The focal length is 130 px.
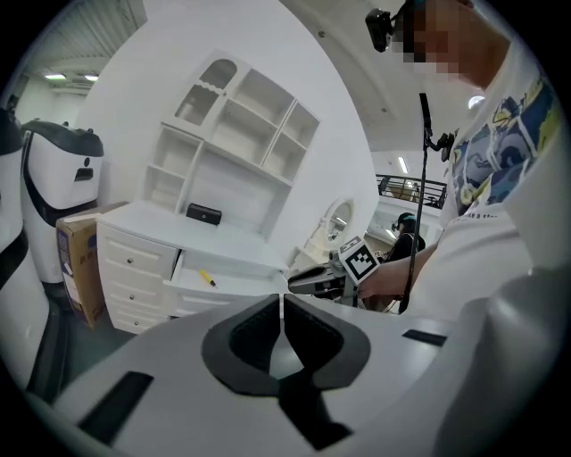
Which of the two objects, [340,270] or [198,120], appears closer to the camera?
[340,270]

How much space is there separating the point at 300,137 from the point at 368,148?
4.205 ft

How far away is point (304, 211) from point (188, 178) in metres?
1.074

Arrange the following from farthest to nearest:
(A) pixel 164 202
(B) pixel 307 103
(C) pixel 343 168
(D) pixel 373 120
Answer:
(D) pixel 373 120 > (C) pixel 343 168 > (B) pixel 307 103 > (A) pixel 164 202

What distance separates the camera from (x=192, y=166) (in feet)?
2.153

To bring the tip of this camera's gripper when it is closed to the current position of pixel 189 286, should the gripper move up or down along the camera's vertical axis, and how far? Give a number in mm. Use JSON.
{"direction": "down", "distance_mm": 122}

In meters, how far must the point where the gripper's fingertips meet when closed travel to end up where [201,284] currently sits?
0.548

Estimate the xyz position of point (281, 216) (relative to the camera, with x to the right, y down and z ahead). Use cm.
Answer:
(-1.9, -9.1, 105.9)

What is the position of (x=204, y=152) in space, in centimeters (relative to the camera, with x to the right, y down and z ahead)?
(-57.1, -54.9, 81.7)

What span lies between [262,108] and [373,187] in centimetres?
203.2

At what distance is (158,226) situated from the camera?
19.34 inches

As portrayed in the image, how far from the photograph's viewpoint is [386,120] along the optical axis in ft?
10.566

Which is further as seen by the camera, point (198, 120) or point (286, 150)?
point (286, 150)

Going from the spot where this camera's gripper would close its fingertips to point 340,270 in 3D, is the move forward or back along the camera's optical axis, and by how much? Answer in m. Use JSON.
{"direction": "forward", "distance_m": 0.141}

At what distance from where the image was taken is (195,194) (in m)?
0.890

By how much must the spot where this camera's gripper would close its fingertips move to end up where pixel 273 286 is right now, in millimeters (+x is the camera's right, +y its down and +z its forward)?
(-69, 289, 644)

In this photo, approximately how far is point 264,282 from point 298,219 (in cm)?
80.6

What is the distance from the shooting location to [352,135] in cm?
140.6

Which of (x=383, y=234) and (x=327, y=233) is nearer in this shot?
(x=327, y=233)

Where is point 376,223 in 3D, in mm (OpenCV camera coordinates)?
(3564, -169, 4561)

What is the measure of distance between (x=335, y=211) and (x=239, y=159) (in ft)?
4.127

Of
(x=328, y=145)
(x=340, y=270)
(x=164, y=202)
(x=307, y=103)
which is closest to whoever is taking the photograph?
(x=340, y=270)

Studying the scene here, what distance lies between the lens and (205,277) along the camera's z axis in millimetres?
540

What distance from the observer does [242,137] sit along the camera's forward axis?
904mm

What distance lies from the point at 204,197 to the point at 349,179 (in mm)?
1649

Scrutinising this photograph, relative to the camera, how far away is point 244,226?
1.142 m

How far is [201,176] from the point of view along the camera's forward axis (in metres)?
0.871
